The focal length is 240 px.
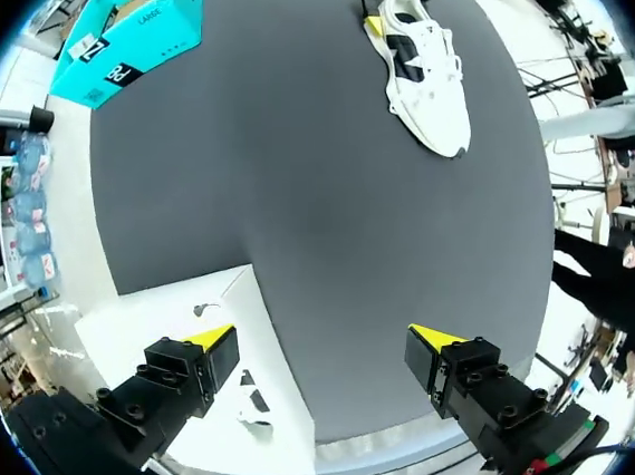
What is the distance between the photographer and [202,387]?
0.221 ft

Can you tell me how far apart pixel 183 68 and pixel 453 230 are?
54.6 centimetres

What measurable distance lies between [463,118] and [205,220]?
1.334ft

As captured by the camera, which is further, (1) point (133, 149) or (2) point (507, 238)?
(2) point (507, 238)

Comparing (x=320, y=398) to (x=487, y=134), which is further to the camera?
(x=320, y=398)

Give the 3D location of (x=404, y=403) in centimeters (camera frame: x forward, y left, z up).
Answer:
(40.1, -19.0, -36.7)

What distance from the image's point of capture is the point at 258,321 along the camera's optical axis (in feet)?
0.952

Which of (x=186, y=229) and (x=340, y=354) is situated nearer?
(x=186, y=229)

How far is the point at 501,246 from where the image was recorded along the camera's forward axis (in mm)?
357

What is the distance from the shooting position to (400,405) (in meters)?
0.401

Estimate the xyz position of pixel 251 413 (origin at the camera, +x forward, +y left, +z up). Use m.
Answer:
(0.285, 0.106, -0.276)

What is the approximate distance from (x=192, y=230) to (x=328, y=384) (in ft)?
1.177

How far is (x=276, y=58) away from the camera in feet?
0.958

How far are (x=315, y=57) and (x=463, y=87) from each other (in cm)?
27.5

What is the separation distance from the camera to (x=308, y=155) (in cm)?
31.9

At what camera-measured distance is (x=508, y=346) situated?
0.402 m

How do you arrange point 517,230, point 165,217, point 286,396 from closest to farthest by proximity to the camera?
point 286,396
point 165,217
point 517,230

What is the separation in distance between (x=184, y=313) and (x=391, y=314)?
1.005 feet

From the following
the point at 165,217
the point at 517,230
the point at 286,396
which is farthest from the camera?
the point at 517,230

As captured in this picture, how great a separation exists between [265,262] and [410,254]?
222 millimetres

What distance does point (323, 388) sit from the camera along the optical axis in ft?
1.247

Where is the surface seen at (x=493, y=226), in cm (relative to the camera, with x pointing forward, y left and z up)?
(35.0, -32.8, 2.1)

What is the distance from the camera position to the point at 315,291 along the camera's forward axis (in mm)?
350
